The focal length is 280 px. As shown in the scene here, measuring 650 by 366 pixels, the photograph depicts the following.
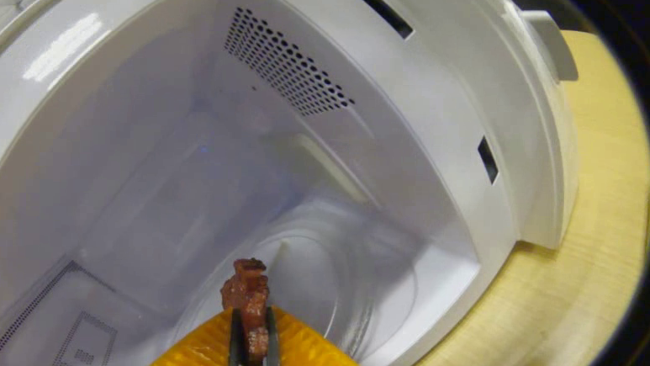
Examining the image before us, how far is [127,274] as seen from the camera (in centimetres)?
22.9

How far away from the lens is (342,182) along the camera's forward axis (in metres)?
0.181

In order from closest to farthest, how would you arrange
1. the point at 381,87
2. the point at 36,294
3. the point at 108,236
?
the point at 381,87, the point at 36,294, the point at 108,236

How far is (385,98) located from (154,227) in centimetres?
27.9

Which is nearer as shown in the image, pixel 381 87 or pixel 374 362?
pixel 381 87

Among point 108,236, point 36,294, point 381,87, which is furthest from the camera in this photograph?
point 108,236

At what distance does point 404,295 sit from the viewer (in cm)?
15.0

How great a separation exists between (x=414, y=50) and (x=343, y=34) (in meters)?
0.026

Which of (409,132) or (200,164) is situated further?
(200,164)

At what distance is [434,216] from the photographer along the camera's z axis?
0.125 meters

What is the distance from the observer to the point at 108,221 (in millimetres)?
219

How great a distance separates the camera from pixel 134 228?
236 mm

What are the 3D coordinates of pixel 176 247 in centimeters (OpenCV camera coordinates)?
(-16.6, 8.4, 26.3)

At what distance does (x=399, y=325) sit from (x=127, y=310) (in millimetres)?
297

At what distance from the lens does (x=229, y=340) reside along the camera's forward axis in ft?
0.297

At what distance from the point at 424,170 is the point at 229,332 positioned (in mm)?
113

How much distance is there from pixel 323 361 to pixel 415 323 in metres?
0.075

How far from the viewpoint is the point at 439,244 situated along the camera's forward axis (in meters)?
0.146

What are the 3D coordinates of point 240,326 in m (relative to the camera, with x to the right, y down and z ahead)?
(-0.036, 0.077, 0.107)

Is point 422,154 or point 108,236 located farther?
point 108,236

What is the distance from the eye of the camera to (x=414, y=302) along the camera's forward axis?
5.61 inches

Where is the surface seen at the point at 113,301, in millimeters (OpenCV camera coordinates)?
(-235, 157, 209)

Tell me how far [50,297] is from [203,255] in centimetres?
19.0
